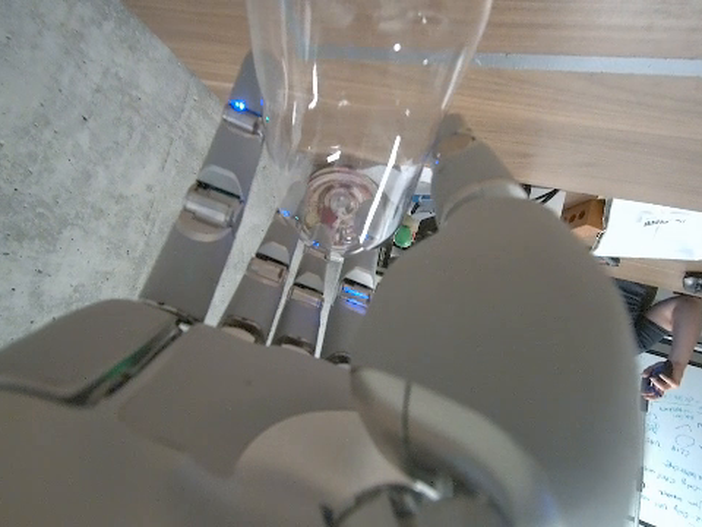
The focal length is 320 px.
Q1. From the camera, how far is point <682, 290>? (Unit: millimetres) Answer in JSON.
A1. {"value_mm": 1023}

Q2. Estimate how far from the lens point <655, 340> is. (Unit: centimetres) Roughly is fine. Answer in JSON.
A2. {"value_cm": 132}

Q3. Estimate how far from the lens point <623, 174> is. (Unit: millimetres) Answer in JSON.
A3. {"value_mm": 435}

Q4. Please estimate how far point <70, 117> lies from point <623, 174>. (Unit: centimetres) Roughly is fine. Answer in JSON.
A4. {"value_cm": 70}

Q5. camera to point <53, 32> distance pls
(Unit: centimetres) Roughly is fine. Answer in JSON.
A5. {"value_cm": 36}

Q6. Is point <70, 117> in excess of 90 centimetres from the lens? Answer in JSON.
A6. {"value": false}

